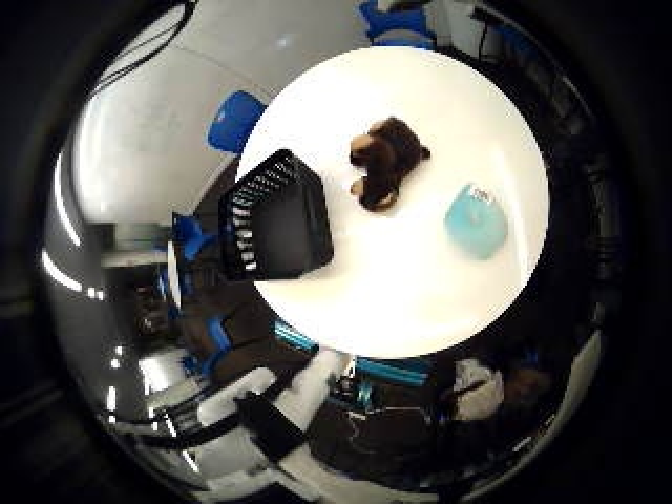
<question>What's the depth of the spot at pixel <269, 297> in this frame?
[a] 202.2 cm [b] 27.2 cm [c] 103.6 cm [d] 53.1 cm</question>
<answer>[d]</answer>
<question>Compared with the spot at pixel <400, 114>, is the spot at pixel <288, 353> closer to the camera?
[a] No [b] Yes</question>
<answer>[a]</answer>
<question>Find the real distance, not the image one, between the spot at pixel <288, 353> and the spot at pixel <421, 288>.
[a] 325.9 cm [b] 186.6 cm</question>
<answer>[b]</answer>
<question>Give me the depth of the spot at pixel <421, 288>.
[a] 31.3 cm [b] 17.4 cm</question>
<answer>[a]</answer>
